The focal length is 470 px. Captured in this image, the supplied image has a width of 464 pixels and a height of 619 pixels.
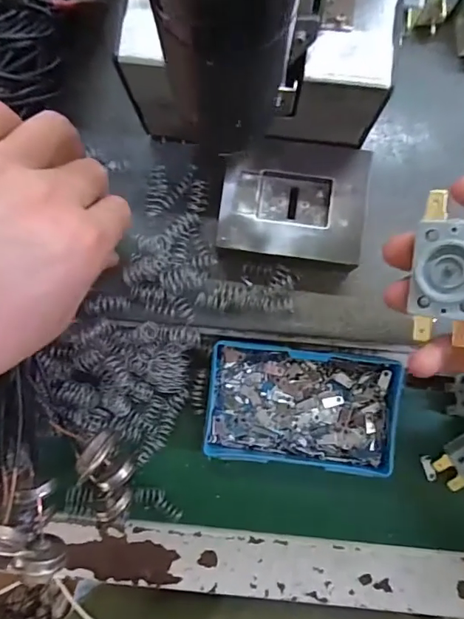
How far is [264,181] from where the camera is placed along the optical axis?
27.0 centimetres

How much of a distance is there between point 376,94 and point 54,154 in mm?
147

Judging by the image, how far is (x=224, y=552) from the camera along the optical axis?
303mm

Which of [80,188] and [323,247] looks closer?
[80,188]

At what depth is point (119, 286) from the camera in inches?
10.78

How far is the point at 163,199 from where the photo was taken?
0.280m

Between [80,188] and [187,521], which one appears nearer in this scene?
[80,188]

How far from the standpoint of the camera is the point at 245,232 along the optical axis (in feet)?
0.854

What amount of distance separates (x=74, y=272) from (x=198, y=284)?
95 mm

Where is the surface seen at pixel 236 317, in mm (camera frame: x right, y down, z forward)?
(3, 5, 282)

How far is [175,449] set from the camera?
1.000 ft

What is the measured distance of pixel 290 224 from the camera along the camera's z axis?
262mm

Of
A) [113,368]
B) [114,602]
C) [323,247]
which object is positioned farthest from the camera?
[114,602]

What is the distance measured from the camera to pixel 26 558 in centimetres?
23.1

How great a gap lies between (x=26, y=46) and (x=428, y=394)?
314mm

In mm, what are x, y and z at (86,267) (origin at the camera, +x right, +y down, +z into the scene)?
(-62, -18, 199)

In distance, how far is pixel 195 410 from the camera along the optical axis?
30.3cm

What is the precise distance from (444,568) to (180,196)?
285 millimetres

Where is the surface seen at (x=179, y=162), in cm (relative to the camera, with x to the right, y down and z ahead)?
(-3.2, -8.9, 28.6)

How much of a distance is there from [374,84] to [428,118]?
10.3 centimetres

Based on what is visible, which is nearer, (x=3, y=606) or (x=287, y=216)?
(x=287, y=216)

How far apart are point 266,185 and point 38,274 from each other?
141 millimetres

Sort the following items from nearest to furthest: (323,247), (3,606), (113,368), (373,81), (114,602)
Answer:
(373,81), (323,247), (113,368), (114,602), (3,606)
